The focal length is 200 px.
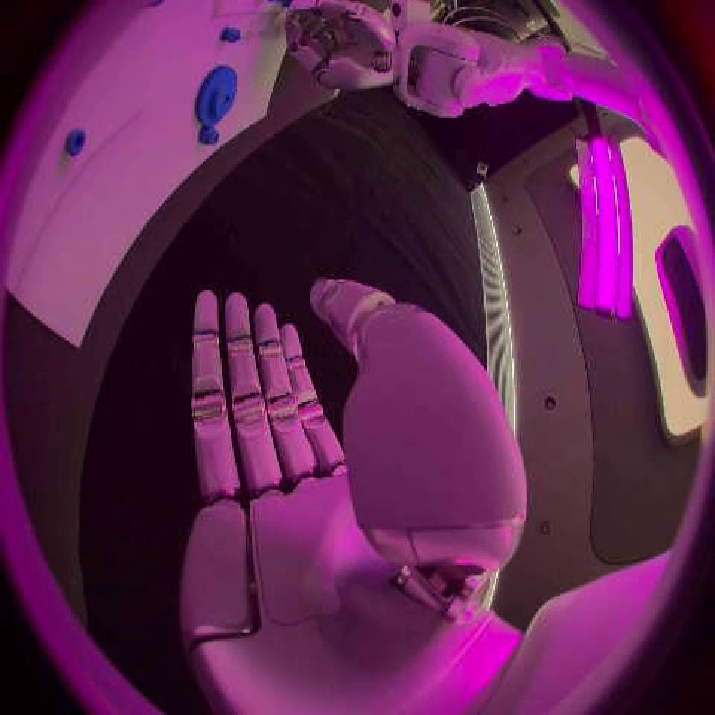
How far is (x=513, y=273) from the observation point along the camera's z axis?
1.374 metres

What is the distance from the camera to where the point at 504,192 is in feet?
5.224

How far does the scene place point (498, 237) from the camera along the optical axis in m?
1.587

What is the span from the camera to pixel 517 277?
132.9 centimetres

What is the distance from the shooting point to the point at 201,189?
8.90 inches

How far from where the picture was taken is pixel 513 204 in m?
1.467

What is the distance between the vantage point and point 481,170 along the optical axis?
1821 millimetres

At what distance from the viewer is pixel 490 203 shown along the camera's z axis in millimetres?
1752
